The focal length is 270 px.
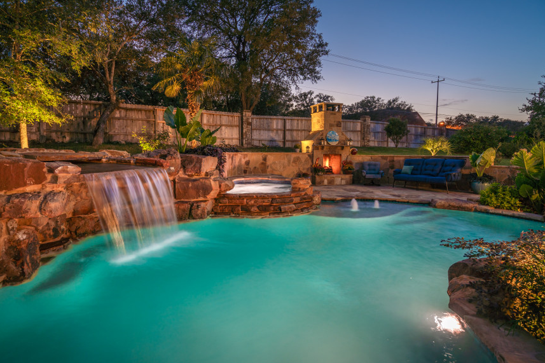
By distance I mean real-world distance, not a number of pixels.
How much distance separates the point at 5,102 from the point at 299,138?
14.9 metres

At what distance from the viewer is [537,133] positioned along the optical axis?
13.3 meters

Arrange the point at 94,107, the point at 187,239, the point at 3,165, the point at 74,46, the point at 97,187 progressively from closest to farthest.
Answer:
1. the point at 3,165
2. the point at 97,187
3. the point at 187,239
4. the point at 74,46
5. the point at 94,107

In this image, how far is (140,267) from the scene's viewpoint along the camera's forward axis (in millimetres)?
3872

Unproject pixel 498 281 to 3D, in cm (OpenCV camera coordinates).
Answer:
(207, 91, 264)

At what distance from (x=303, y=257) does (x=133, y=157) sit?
4.23 metres

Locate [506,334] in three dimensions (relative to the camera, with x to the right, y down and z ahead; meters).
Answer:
(1.72, 1.12, 2.14)

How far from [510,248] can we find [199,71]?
11823 millimetres

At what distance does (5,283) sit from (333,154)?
33.2 ft

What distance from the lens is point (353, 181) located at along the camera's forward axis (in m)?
11.3

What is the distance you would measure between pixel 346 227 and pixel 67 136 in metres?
12.9

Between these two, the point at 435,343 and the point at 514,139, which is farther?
the point at 514,139

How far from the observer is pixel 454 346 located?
2.39 metres

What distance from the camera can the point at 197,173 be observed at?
6.12 metres

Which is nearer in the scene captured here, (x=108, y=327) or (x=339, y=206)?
(x=108, y=327)

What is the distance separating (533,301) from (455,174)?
7515mm

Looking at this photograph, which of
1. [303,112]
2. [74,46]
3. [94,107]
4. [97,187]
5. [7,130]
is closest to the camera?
[97,187]

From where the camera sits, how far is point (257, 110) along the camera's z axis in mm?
21412

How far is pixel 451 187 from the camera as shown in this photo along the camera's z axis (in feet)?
32.3

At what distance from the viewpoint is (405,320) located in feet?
9.27

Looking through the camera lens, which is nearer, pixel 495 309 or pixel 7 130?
pixel 495 309

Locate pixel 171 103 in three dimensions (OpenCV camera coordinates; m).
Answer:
(-6.85, -5.31, 17.88)

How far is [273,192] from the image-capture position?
24.0 feet
